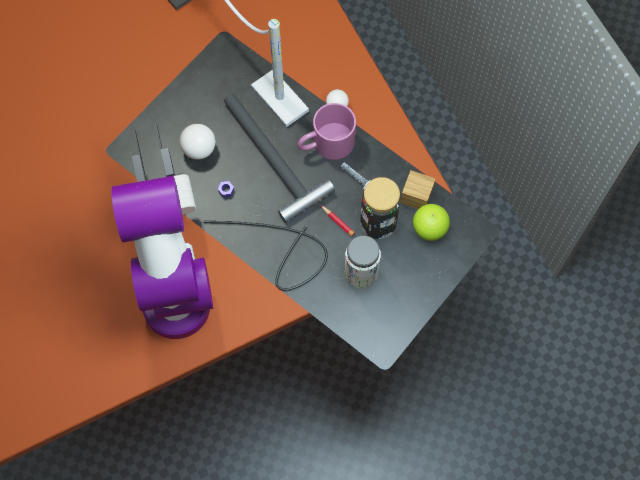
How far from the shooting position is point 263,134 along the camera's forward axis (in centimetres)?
202.8

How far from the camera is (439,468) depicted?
8.038 ft

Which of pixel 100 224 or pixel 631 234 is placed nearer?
pixel 100 224

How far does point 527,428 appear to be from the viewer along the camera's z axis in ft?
8.144

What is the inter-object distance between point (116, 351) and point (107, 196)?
301mm

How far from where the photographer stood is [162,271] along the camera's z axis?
1.731 meters

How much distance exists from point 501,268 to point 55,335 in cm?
116.4

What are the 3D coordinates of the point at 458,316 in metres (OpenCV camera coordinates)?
(0.333, 0.184, 2.580)

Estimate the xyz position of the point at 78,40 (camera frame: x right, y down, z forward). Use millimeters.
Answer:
(-479, -395, 2129)

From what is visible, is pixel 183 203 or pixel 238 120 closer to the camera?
pixel 183 203

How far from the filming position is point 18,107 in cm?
207.6

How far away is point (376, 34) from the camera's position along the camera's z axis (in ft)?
9.398

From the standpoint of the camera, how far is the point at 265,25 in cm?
214.0

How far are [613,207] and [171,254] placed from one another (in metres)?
1.368

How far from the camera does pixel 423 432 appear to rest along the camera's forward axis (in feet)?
8.136

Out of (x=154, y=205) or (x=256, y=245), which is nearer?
(x=154, y=205)

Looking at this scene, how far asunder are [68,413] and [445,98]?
4.512 feet
